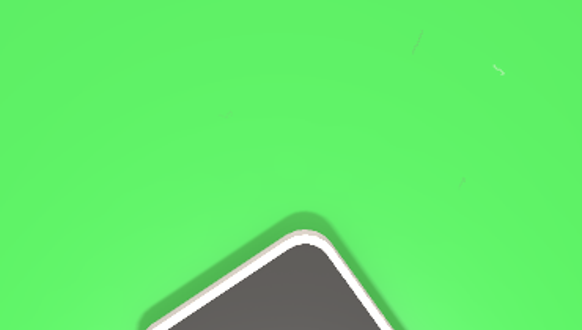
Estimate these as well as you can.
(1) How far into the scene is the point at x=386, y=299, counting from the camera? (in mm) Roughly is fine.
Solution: 311 millimeters.
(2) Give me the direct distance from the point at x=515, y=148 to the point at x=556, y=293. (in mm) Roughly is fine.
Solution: 48 millimeters.
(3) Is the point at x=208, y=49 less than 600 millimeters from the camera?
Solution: Yep.
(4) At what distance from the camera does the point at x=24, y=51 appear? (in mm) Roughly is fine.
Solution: 289 millimeters.
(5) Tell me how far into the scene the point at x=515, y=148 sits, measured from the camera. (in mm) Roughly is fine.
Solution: 300 millimeters.
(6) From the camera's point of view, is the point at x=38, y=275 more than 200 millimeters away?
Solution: Yep.
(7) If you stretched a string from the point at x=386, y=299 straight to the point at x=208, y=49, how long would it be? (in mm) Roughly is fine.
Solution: 93 millimeters.
